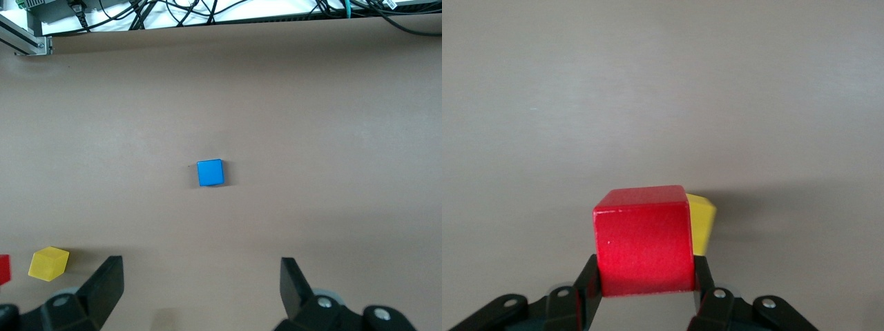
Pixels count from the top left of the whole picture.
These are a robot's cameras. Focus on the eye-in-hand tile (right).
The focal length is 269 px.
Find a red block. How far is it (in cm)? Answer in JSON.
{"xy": [642, 239], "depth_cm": 13.1}
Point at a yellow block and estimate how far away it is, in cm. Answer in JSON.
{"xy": [702, 225], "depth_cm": 25.6}
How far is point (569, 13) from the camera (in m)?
0.279
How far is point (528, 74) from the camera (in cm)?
28.4
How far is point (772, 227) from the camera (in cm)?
30.8
